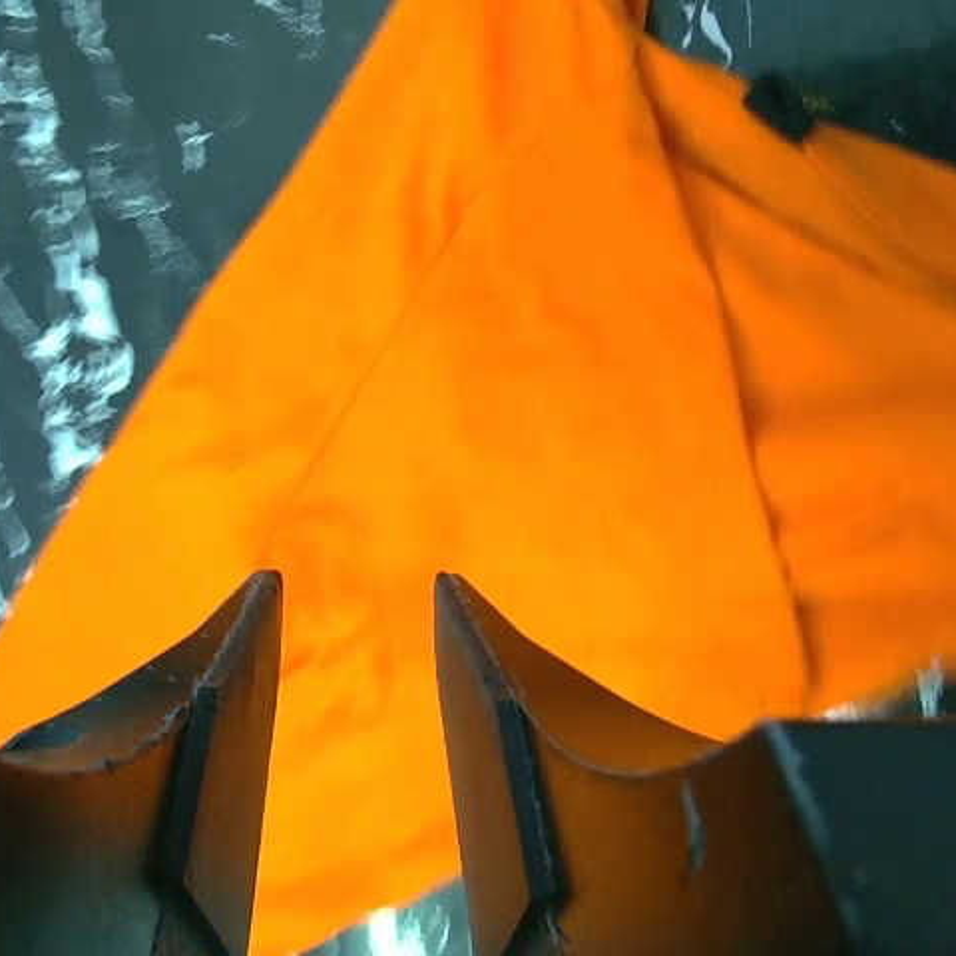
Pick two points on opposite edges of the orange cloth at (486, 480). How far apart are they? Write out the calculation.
Actual span ~ 24.7 cm
Edges: (200, 298), (840, 706)
Span in the image = sqrt((840 - 200)**2 + (706 - 298)**2) = 759 px
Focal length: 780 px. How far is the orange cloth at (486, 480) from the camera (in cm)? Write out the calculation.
Distance from the camera = focal length * actual span / span in the image = 780 * 24.7 / 759 = 25.4 cm
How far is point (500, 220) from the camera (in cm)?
23.0
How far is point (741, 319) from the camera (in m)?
0.205
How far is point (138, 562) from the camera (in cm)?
34.8
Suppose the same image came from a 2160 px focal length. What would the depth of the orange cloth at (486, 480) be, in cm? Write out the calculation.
Distance from the camera = focal length * actual span / span in the image = 2160 * 24.7 / 759 = 70.3 cm
